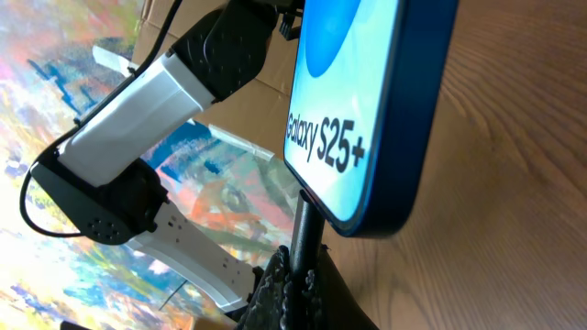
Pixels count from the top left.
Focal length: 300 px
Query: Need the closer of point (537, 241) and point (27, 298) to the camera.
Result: Point (537, 241)
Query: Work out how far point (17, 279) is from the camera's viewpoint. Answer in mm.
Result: 1378 millimetres
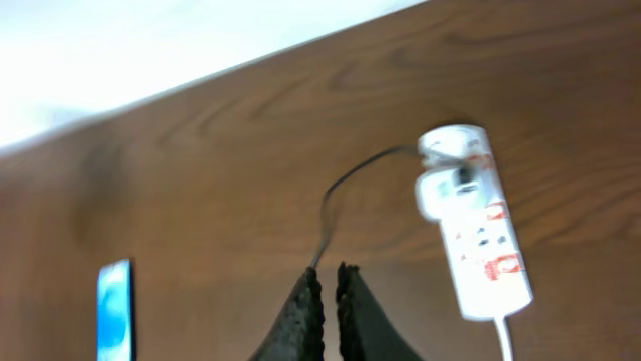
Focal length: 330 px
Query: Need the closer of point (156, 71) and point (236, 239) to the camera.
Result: Point (236, 239)
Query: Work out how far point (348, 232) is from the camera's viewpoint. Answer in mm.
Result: 417 millimetres
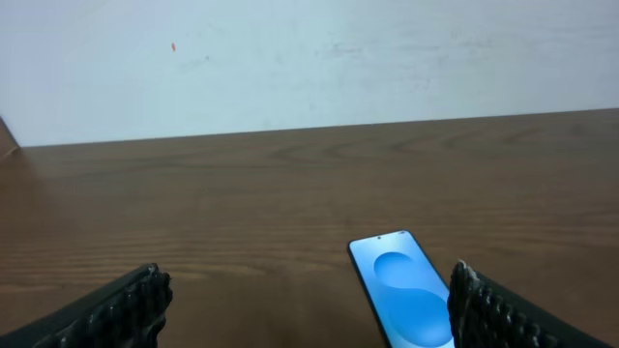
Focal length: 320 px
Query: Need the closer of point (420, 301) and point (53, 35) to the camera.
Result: Point (420, 301)
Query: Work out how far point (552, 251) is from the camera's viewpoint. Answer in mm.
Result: 331 millimetres
